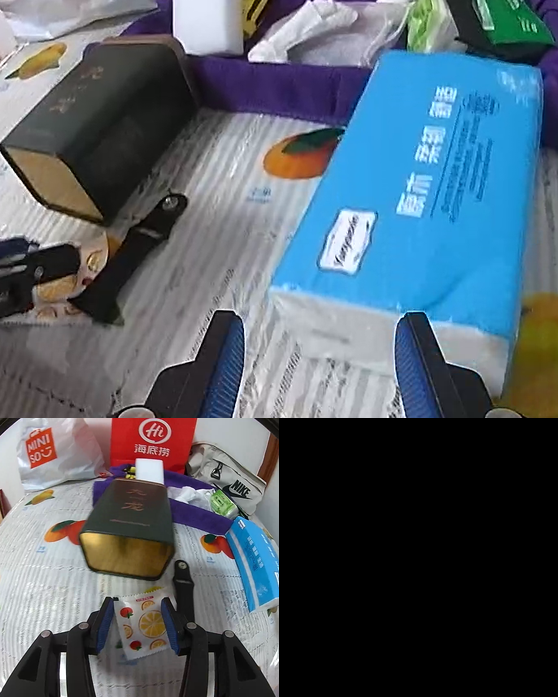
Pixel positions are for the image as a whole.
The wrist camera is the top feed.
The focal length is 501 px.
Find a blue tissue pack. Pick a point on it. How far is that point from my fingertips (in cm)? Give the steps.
Where the fingertips would meet: pixel (324, 335), depth ≈ 12.9 cm
Blue tissue pack: pixel (428, 199), depth ≈ 18.3 cm
Ahead = object depth - fingertip depth = 18.3 - 12.9 = 5.4 cm
Right of the fingertips ≈ 3.9 cm
Down from the fingertips ≈ -3.6 cm
Straight-line distance = √(ahead² + right² + down²) = √(5.4² + 3.9² + (-3.6)²) = 7.6 cm
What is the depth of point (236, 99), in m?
0.337
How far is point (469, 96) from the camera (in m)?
0.218
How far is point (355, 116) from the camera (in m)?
0.230
